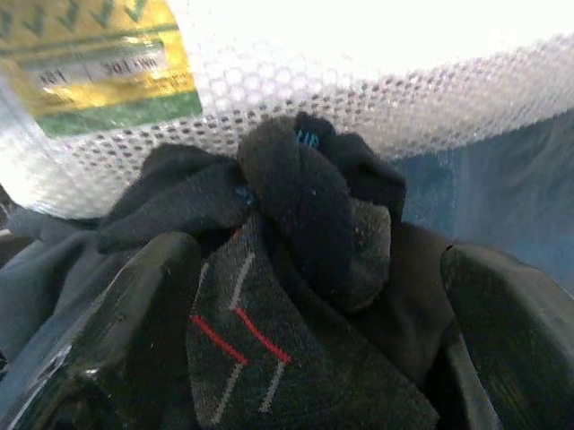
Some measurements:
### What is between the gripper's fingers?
Dark fabric with red and grey stripes

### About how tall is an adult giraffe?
An adult giraffe usually stands about 4.3 to 5.5 metres tall.

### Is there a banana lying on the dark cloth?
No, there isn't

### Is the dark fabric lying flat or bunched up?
Bunched up

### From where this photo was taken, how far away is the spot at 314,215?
121 millimetres.

